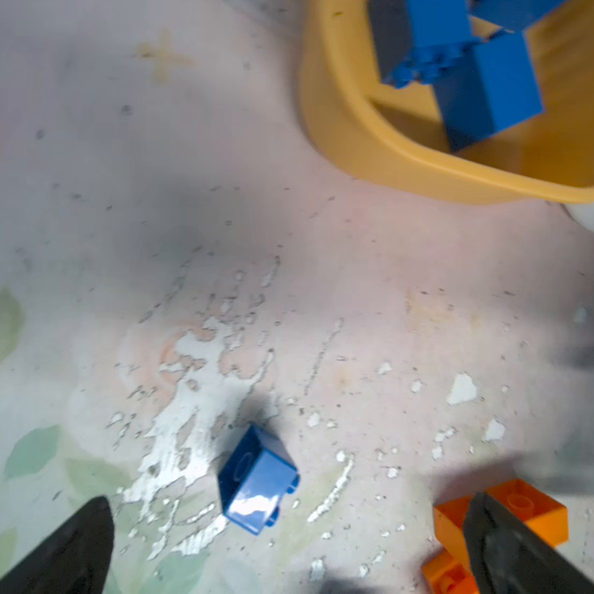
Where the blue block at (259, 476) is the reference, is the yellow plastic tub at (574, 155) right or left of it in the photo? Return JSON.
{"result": "right"}
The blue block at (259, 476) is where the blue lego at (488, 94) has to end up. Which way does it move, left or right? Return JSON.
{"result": "left"}
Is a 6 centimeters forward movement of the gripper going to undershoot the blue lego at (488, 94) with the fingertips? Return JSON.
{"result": true}
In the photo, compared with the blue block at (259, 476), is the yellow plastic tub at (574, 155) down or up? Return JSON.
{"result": "up"}
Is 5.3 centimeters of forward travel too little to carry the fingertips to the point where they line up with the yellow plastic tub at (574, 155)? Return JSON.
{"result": true}
